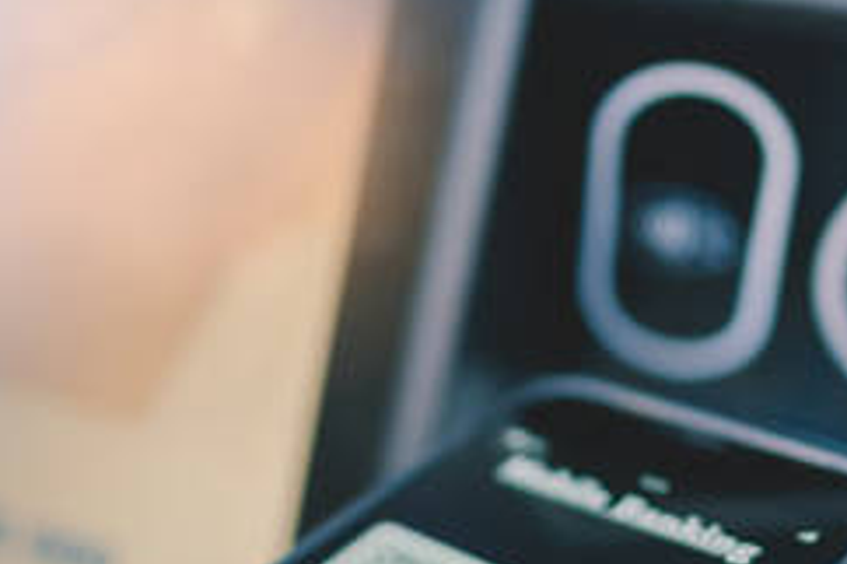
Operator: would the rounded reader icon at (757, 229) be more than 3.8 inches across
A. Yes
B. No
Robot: B. No
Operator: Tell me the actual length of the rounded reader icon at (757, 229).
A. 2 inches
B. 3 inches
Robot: B. 3 inches
